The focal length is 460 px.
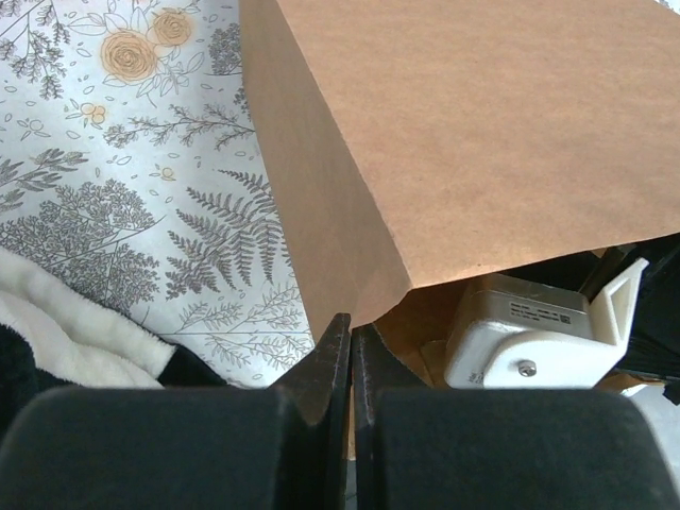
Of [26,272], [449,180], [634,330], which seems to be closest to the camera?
[449,180]

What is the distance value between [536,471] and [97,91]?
405 mm

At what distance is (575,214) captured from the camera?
5.04 inches

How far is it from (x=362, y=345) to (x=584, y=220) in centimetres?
7.4

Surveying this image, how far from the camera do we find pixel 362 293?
0.133 m

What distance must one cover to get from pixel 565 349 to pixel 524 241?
43 mm

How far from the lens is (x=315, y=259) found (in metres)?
0.173

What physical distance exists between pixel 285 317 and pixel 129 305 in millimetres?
121

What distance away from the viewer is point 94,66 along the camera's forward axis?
1.164ft

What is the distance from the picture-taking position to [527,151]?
0.144 m

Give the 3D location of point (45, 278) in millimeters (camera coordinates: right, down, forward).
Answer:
(-211, 17, 334)

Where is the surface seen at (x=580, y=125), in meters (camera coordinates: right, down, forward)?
(0.085, -0.046, 0.157)

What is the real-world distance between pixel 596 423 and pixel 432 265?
0.081 metres

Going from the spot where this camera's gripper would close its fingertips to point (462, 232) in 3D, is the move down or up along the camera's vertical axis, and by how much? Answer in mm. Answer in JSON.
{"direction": "up", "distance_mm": 26}

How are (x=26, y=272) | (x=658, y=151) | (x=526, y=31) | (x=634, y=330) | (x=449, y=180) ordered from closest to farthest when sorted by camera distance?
(x=449, y=180) → (x=658, y=151) → (x=634, y=330) → (x=526, y=31) → (x=26, y=272)

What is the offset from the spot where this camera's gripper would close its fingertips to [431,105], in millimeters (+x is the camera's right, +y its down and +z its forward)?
(27, -72, 7)

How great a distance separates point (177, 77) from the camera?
1.214ft

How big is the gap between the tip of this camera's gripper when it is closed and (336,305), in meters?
0.008

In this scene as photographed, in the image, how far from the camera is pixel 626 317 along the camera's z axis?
0.146 m

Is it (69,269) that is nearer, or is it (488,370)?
(488,370)

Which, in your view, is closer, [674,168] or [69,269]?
[674,168]

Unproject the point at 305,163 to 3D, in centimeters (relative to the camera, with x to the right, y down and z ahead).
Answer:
(-1.3, -3.6, 17.9)

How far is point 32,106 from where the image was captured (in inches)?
13.54

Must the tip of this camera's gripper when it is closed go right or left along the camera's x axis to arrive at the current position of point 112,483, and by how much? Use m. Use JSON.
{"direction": "left", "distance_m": 0.020}

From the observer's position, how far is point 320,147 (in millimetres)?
162

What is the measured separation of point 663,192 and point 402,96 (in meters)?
0.090

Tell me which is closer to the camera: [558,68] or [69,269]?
[558,68]
